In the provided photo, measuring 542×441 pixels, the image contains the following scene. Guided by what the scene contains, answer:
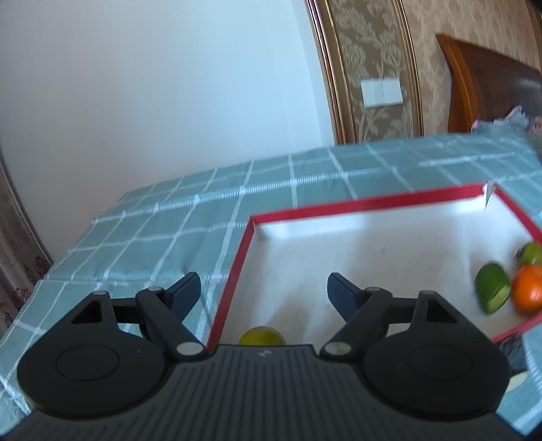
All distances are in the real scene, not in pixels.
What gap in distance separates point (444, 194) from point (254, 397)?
0.30 m

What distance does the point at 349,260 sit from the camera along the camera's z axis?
234mm

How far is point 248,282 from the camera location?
0.779 feet

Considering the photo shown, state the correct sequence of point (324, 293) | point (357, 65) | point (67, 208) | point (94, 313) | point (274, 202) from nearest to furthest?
1. point (94, 313)
2. point (324, 293)
3. point (274, 202)
4. point (357, 65)
5. point (67, 208)

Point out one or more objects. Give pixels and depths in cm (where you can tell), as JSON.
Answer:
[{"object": "green fruit", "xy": [531, 253]}, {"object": "wooden headboard", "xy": [491, 84]}, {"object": "red tray", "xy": [366, 204], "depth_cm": 26.5}, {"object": "green-yellow fruit", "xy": [261, 336]}]

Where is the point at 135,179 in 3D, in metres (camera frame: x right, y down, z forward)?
(-0.427, -0.117, 0.758)

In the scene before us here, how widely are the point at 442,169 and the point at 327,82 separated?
0.46m

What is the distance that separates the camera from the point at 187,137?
745mm

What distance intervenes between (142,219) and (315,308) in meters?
0.38

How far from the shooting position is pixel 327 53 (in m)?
0.62

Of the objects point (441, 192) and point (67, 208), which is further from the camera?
point (67, 208)

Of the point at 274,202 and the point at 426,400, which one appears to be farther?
the point at 274,202

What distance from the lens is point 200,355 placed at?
5.8 centimetres

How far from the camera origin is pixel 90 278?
0.992ft

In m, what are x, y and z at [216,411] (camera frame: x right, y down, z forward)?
(-0.009, 0.040, 0.039)

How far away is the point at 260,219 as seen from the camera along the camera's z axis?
29.1cm

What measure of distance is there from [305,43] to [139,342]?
854mm

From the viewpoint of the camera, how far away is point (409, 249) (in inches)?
8.74
